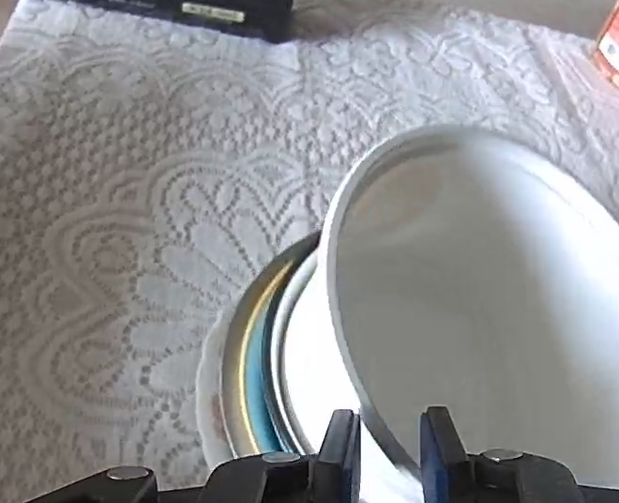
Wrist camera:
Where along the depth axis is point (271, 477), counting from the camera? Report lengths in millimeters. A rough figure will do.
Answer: 98
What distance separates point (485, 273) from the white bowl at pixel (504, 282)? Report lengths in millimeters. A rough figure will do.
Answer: 7
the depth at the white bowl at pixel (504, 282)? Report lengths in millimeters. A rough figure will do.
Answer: 231
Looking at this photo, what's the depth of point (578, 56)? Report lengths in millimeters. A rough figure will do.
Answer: 651
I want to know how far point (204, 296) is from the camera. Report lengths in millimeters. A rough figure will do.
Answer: 377
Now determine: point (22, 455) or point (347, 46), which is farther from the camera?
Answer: point (347, 46)
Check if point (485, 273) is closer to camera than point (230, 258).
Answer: Yep
